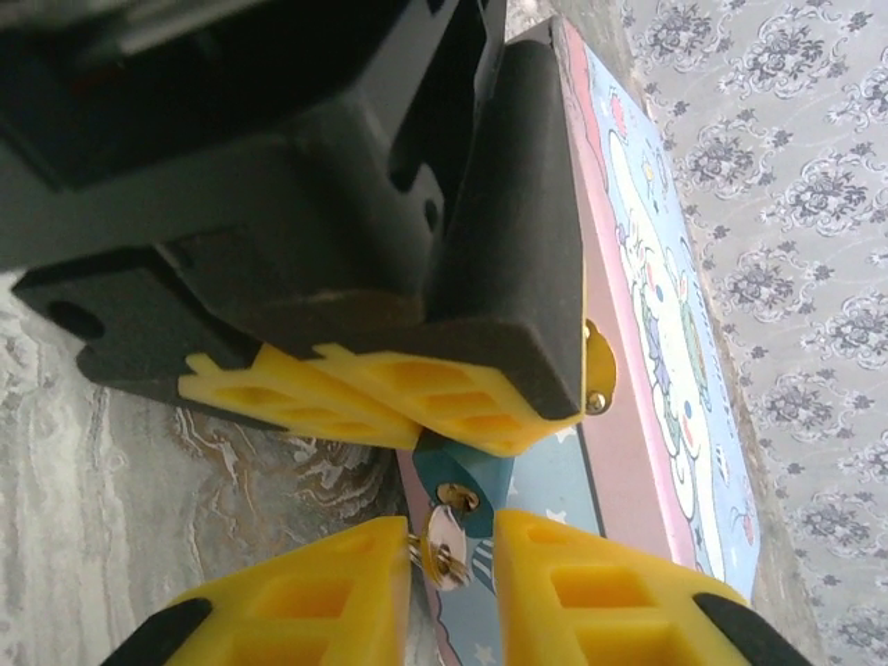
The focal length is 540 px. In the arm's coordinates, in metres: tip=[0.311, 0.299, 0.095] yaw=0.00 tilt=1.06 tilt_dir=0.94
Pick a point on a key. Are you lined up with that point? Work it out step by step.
Key: at (440, 545)
Going straight down, the gripper lands at: (444, 538)
Gap right in the picture ≈ -0.001 m
Gap up in the picture ≈ -0.001 m
Picture right, in the arm's axes = (cos(yaw), sin(yaw)) = (cos(0.00), sin(0.00)) = (1.000, 0.000)
Picture up, in the arm's axes = (-sin(yaw), cos(yaw)) = (0.000, 1.000)
Move = gap right × picture right + gap up × picture up = -0.001 × (1.000, 0.000) + (-0.001) × (0.000, 1.000) = (-0.001, -0.001) m
New position = tip + move = (0.311, 0.299) + (-0.001, -0.001) = (0.310, 0.298) m
Distance to move = √((-0.001)² + (-0.001)²) = 0.001 m
Lined up (within 0.02 m)? 0.001 < 0.02, so yes
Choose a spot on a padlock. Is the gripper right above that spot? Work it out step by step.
Padlock: at (447, 473)
Going straight down, the gripper lands at: (444, 538)
Gap right in the picture ≈ 0.000 m
Gap up in the picture ≈ 0.011 m
Picture right, in the arm's axes = (cos(yaw), sin(yaw)) = (cos(0.00), sin(0.00)) = (1.000, 0.000)
Picture up, in the arm's axes = (-sin(yaw), cos(yaw)) = (0.000, 1.000)
Move = gap right × picture right + gap up × picture up = 0.000 × (1.000, 0.000) + 0.011 × (0.000, 1.000) = (0.000, 0.011) m
New position = tip + move = (0.311, 0.299) + (0.000, 0.011) = (0.311, 0.310) m
Distance to move = √(0.000² + 0.011²) = 0.011 m
Lined up (within 0.02 m)? 0.011 < 0.02, so yes
